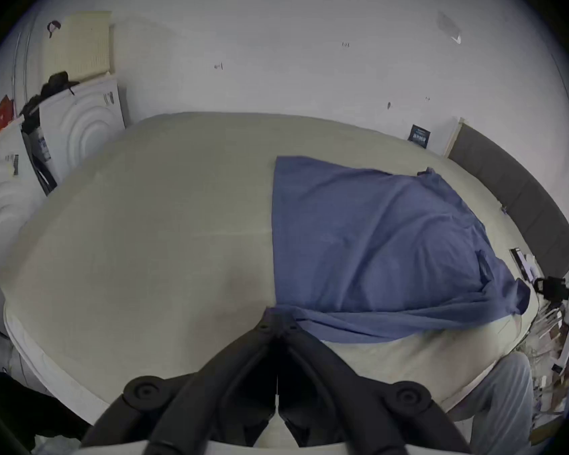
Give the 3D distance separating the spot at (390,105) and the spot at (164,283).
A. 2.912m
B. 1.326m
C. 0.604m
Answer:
B. 1.326m
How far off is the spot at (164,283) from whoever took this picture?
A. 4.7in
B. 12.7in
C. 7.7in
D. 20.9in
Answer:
C. 7.7in
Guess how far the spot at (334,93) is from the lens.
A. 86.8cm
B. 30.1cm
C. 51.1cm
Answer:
A. 86.8cm
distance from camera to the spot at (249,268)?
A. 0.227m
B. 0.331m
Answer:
A. 0.227m
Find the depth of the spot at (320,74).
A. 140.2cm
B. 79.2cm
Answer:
B. 79.2cm
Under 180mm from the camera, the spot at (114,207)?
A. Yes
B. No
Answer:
B. No
